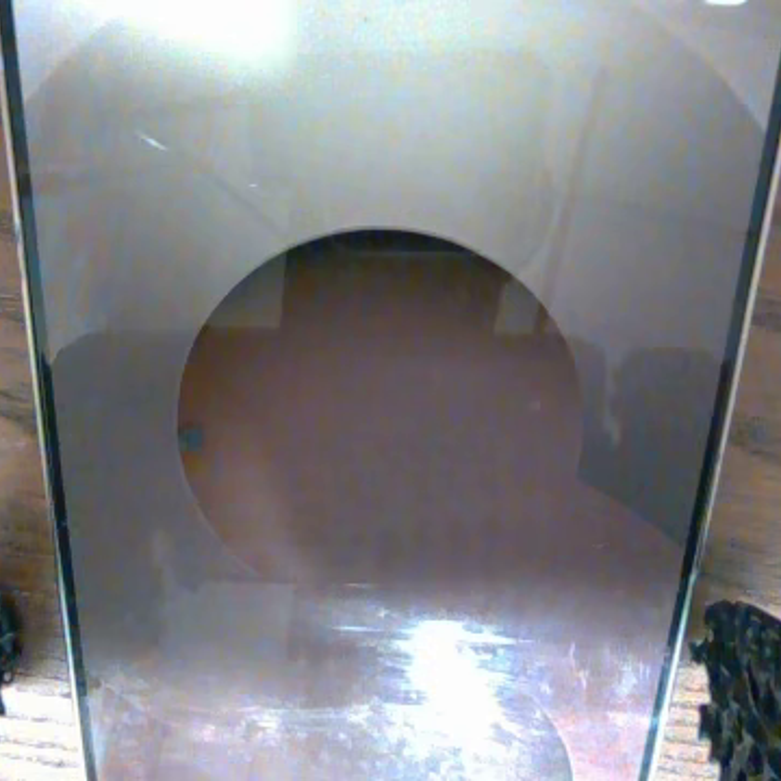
claw alignment to the phone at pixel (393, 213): right 0.1 in and up 2.2 in
depth reading for the phone: 3.1 in
